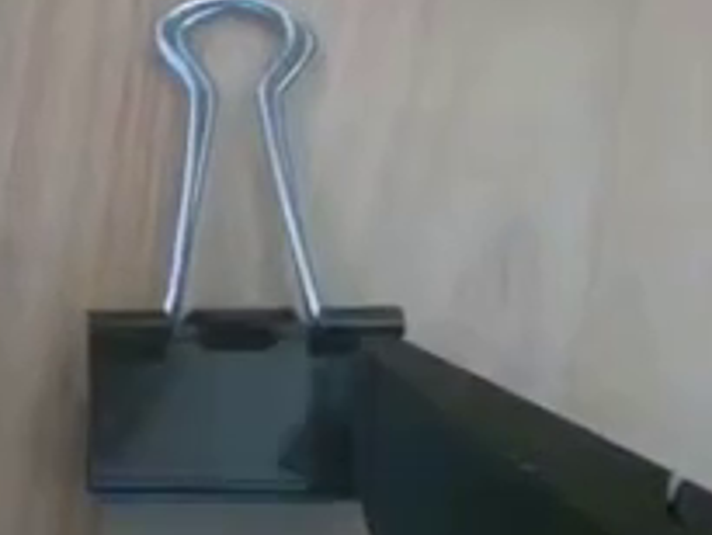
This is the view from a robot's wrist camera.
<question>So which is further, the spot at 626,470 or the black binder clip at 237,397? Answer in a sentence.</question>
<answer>Of the spot at 626,470 and the black binder clip at 237,397, the more remote from the camera is the black binder clip at 237,397.</answer>
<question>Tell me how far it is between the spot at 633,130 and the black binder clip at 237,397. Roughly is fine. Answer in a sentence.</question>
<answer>The actual distance between the spot at 633,130 and the black binder clip at 237,397 is close to 56 mm.</answer>
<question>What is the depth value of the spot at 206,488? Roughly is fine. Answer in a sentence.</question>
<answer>The camera is separated from the spot at 206,488 by 116 mm.</answer>
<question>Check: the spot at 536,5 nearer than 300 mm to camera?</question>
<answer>Yes</answer>
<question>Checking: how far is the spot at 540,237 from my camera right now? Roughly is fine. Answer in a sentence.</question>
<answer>The depth of the spot at 540,237 is 135 mm.</answer>
